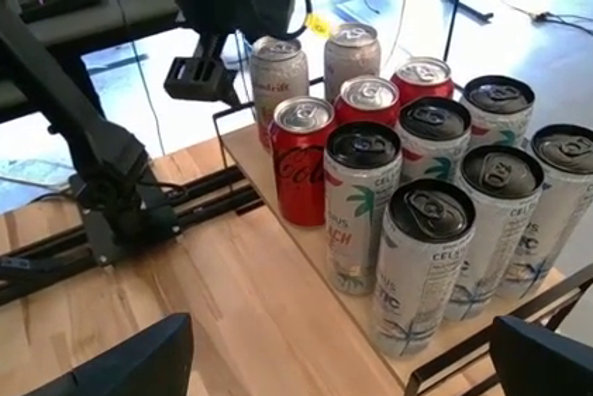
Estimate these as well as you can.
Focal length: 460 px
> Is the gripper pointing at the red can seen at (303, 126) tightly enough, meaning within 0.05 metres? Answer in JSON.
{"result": true}
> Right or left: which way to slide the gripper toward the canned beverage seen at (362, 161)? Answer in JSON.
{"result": "right"}
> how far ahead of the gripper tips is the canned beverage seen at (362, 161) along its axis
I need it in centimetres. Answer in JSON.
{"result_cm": 22.6}
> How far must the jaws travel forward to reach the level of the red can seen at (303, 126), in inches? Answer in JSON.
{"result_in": 12.5}
